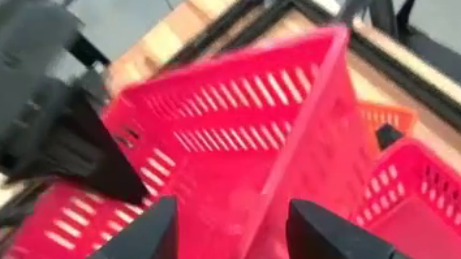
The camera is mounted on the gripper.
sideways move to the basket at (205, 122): 0.6 centimetres to the left
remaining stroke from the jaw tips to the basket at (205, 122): 13.0 centimetres
